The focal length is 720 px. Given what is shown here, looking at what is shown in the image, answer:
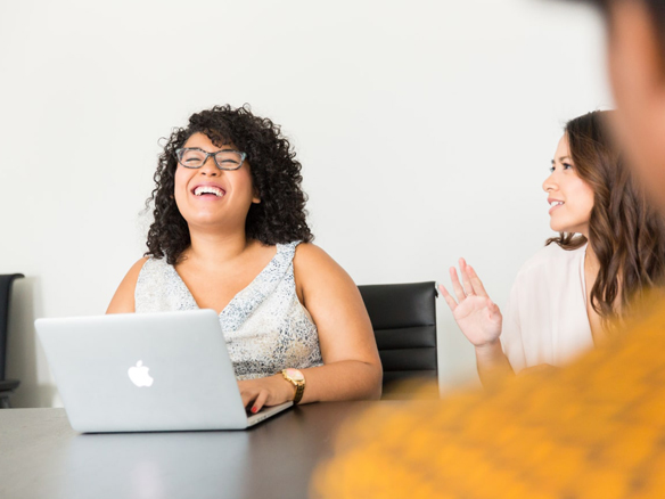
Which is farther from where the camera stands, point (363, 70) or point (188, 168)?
point (363, 70)

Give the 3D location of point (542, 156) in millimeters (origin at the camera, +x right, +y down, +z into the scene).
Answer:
(851, -376, 2890)

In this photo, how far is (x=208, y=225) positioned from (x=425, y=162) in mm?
1317

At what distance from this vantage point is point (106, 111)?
11.6 feet

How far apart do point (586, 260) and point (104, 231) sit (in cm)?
240

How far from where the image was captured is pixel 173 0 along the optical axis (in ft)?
11.4

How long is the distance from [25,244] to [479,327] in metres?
2.68

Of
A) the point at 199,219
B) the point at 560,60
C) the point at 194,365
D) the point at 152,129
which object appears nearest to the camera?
the point at 194,365

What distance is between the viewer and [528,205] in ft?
9.54

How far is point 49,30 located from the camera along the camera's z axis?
3.66 meters

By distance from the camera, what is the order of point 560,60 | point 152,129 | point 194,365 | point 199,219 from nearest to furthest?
1. point 194,365
2. point 199,219
3. point 560,60
4. point 152,129

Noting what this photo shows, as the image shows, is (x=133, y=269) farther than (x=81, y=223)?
No

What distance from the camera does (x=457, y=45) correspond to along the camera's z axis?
3035mm

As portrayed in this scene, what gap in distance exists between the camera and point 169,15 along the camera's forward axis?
3.48 metres

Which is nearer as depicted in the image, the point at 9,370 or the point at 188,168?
the point at 188,168

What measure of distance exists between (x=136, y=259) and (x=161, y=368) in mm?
2335

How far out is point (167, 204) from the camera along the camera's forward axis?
2.19 meters

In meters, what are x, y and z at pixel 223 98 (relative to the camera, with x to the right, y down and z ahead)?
(-0.51, -0.71, 3.38)

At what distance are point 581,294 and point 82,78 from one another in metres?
2.74

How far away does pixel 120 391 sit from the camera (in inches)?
50.3

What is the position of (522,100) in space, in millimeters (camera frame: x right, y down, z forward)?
(780, -611, 2936)

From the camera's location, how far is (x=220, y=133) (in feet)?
6.83

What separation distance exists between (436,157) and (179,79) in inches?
52.0
